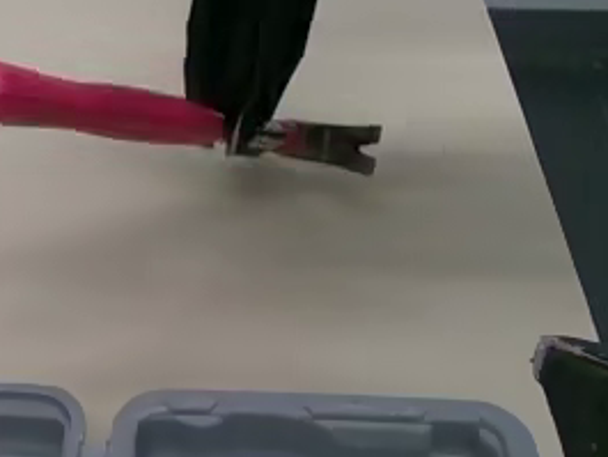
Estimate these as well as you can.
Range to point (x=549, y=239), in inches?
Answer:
14.3
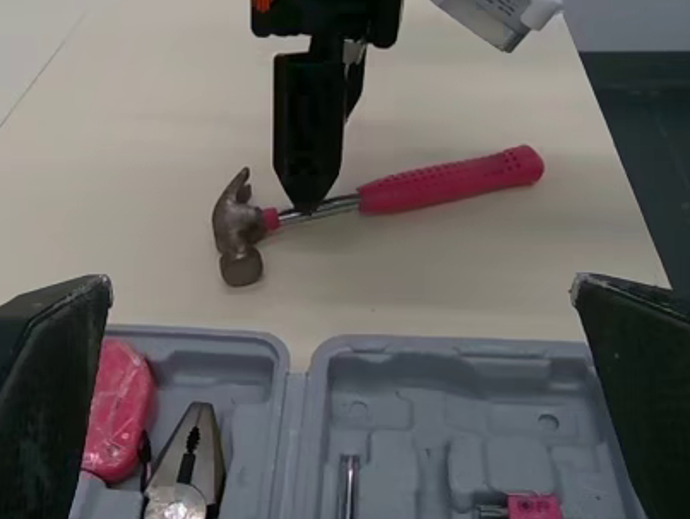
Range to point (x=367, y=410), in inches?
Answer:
10.6
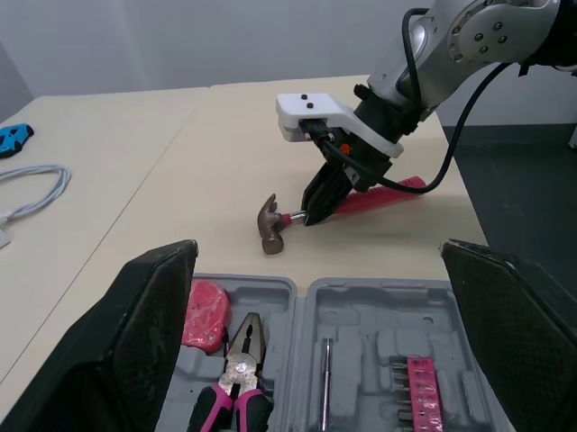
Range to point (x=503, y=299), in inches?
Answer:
2.9
